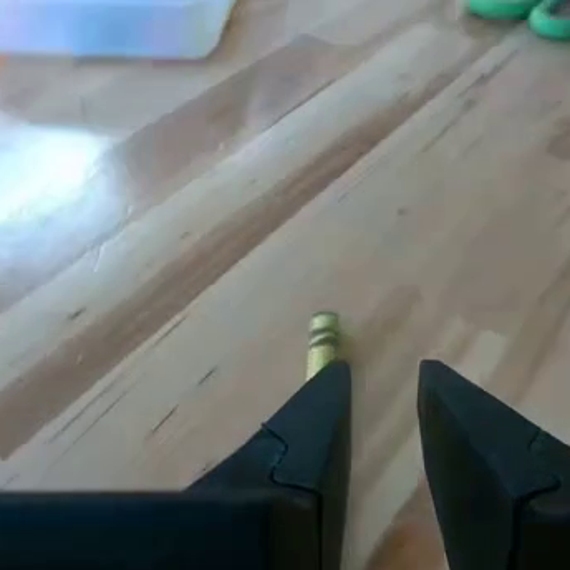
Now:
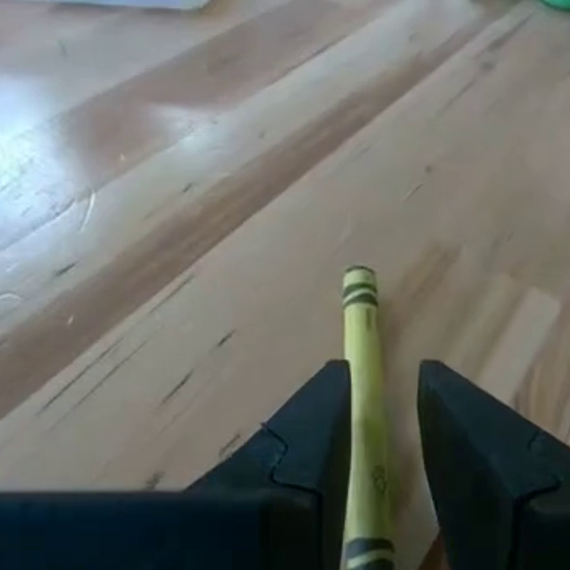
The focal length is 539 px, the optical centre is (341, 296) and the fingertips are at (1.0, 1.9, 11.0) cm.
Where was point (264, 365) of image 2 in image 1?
[238, 400]
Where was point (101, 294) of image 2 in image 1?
[106, 335]
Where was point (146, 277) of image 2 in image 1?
[144, 320]
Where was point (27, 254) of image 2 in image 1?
[47, 299]
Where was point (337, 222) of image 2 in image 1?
[312, 268]
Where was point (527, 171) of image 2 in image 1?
[494, 211]
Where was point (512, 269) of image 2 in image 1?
[467, 312]
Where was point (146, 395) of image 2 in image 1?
[138, 427]
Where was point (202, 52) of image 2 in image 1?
[207, 99]
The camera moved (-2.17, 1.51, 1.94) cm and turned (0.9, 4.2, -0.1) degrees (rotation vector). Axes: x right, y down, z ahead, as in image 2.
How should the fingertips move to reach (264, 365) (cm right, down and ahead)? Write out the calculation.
Match in image 1: (238, 400)
Lens distortion: small
With the camera's turn undone = (238, 400) rotated by (-0.9, -4.2, 0.1) degrees = (196, 410)
Shift in x = 196 - 264 = -68 px
Pixels from centre = 196 - 341 = -145 px
Depth = (focal length · move right - pixels from centre · move ahead) / shift = (539 · (-2.17) - (-145) · 1.94) / (-68) = (-1169.63 - (-281.3)) / (-68) = -888.33 / (-68) = 13.1 cm
Right of the camera = (x - centre x) · depth / focal length = (264 - 341) · 13.1 / 539 = -1.9 cm
Down from the camera = (y - centre y) · depth / focal length = (365 - 296) · 13.1 / 539 = 1.7 cm
Offset = (right, down, depth) - fingertips = (-1.9, 1.7, 13.1) - (1.0, 1.9, 11.0) = (-2.9, -0.2, 2.1) cm
Between the fingers? no
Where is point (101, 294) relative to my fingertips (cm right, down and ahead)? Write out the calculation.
Match in image 1: (106, 335)
Lens distortion: small
With the camera's turn undone = (106, 335) rotated by (-0.9, -4.2, 0.1) degrees = (57, 345)
Shift in y = 345 - 294 = 51 px
Pixels from centre = 345 - 296 = 49 px
Depth = (focal length · move down - pixels from centre · move ahead) / shift = (539 · 1.51 - 49 · 1.94) / 51 = (813.89 - 95.06) / 51 = 718.83 / 51 = 14.1 cm
Right of the camera = (x - centre x) · depth / focal length = (101 - 341) · 14.1 / 539 = -6.3 cm
Down from the camera = (y - centre y) · depth / focal length = (294 - 296) · 14.1 / 539 = -0.1 cm
Offset = (right, down, depth) - fingertips = (-6.3, -0.1, 14.1) - (1.0, 1.9, 11.0) = (-7.3, -2.0, 3.1) cm
Between the fingers? no
